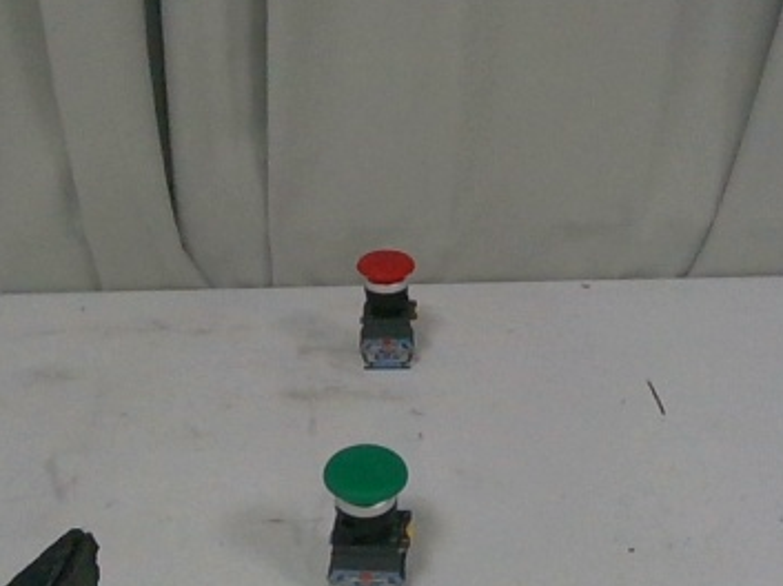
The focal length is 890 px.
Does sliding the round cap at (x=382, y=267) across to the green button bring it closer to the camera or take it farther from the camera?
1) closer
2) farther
1
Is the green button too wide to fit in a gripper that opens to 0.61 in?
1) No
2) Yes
2
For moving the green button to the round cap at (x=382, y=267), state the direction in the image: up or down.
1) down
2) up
2
